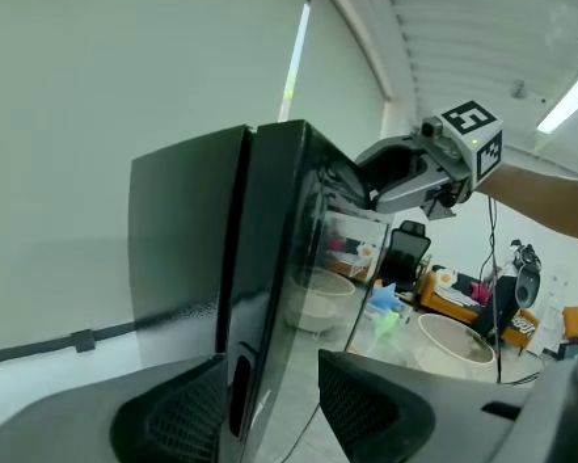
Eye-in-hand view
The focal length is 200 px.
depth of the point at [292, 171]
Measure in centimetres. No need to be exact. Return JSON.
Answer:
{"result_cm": 10}
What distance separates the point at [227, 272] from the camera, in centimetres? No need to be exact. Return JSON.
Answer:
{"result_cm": 13}
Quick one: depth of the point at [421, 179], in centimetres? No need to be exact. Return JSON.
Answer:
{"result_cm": 21}
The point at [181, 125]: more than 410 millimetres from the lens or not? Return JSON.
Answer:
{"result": true}
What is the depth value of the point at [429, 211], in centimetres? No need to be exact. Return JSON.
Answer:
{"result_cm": 27}
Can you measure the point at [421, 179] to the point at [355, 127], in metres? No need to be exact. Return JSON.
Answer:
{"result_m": 1.73}
